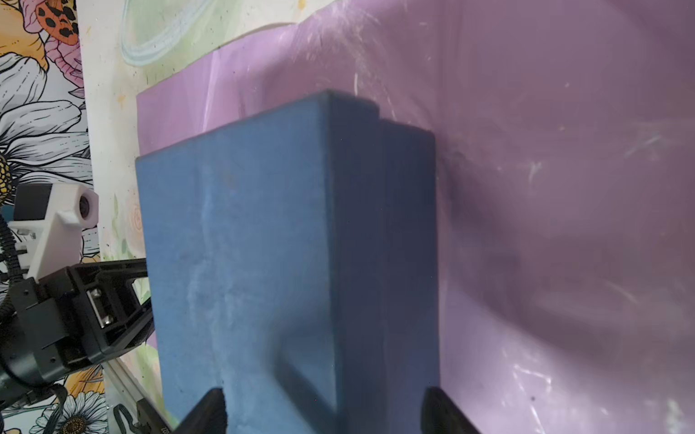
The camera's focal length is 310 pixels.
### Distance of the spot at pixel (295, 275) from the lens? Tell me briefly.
About 8.5 cm from the camera.

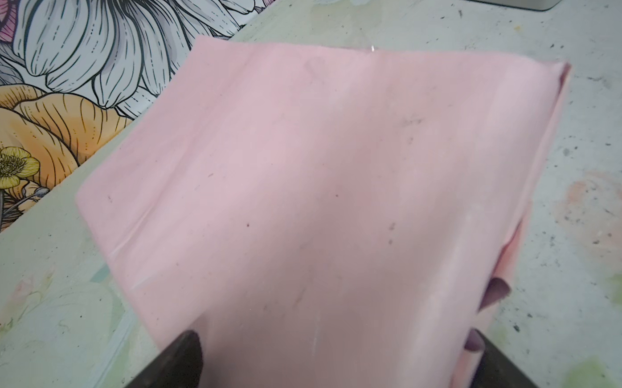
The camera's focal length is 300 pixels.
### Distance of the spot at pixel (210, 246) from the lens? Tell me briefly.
About 12.3 cm from the camera.

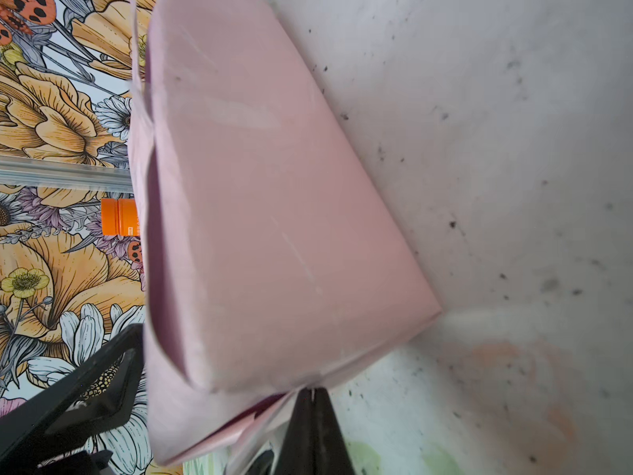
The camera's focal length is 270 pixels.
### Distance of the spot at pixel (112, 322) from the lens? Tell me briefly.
About 58.3 cm from the camera.

